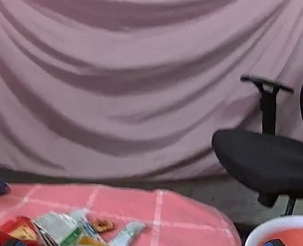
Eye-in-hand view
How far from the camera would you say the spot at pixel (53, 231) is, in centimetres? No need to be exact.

Approx. 27 cm

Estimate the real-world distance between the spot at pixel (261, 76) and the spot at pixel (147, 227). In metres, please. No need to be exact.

Approx. 0.95 m

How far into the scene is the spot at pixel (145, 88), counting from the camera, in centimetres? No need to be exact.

Approx. 112 cm

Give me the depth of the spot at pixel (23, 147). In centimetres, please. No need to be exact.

Approx. 112 cm

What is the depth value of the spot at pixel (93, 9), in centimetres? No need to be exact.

Approx. 108 cm

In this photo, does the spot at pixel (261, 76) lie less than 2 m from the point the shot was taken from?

Yep

